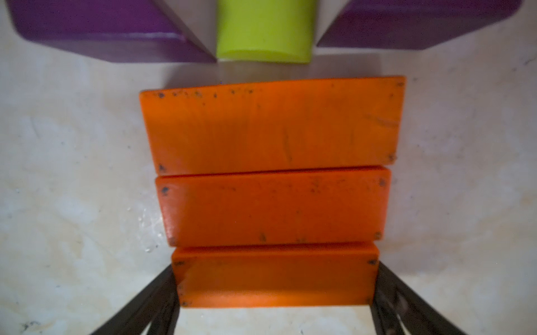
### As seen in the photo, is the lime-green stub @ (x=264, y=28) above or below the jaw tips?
above

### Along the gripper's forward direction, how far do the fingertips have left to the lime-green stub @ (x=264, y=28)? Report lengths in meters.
0.006 m

